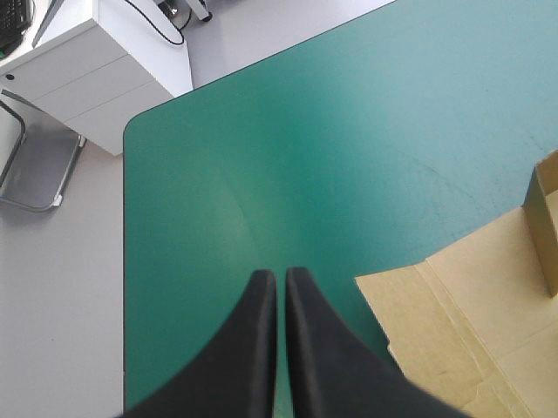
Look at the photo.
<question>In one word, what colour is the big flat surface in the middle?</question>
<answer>Green</answer>
<question>Between point <256, 115> and the white cabinet near <86, 77>, how much farther out is the latter? Report lengths in centimeters. No need to be exact.</question>
<answer>approximately 93 centimeters</answer>
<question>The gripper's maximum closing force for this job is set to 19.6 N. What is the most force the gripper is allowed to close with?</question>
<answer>19.6 N</answer>
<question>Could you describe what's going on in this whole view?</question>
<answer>A plain green surface fills most of the view, with an open cardboard box at the lower right and the dark, blurry tips of a gripper at the bottom. Behind it are a white piece of furniture, a dark cable and a curved metal frame at the upper left.</answer>
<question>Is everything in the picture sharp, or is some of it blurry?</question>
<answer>The dark gripper tips are blurry</answer>
<question>Give me the range from the camera to point <422, 109>. Report lengths in centimeters. No need to be exact.</question>
<answer>approximately 50 centimeters</answer>
<question>Can you tell me whether point <227, 61> or point <388, 184> is closer to the camera?</question>
<answer>point <388, 184></answer>
<question>If I'm looking through this camera, how far away is point <379, 91>? Report lengths in centimeters. No need to be exact.</question>
<answer>approximately 53 centimeters</answer>
